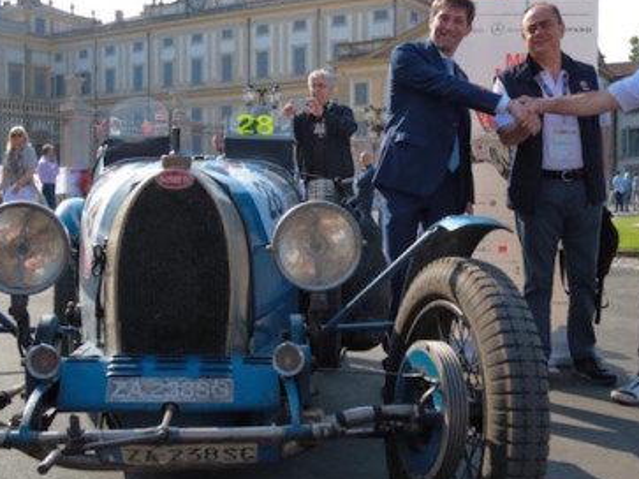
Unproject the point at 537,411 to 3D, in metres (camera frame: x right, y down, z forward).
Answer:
(0.60, 0.47, 2.45)

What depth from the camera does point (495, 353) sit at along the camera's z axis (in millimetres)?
2537

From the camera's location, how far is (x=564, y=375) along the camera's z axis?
17.5ft

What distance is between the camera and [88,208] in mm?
3824

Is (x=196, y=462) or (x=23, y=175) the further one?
(x=23, y=175)

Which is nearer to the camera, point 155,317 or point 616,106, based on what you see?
point 155,317

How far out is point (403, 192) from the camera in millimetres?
4490

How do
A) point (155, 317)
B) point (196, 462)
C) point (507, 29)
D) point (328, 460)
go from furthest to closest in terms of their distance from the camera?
point (507, 29)
point (328, 460)
point (155, 317)
point (196, 462)

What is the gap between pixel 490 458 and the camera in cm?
247

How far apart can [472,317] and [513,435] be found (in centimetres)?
39

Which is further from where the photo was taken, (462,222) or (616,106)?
(616,106)

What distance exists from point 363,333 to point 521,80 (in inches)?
69.9

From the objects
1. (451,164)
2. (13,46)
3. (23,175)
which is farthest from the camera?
(13,46)

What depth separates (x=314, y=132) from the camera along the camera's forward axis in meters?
7.22

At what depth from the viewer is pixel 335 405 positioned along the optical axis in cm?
465

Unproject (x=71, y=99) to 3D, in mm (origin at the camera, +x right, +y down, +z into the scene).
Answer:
(-7496, -4235, 27767)

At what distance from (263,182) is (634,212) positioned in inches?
1541

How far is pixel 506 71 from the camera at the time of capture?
5.00m

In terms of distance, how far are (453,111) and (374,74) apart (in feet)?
187

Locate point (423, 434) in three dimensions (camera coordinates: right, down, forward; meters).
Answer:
(0.32, 0.61, 2.80)

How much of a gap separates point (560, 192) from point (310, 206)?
2121 mm

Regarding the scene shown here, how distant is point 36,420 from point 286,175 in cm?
241

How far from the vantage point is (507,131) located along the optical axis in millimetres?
4497
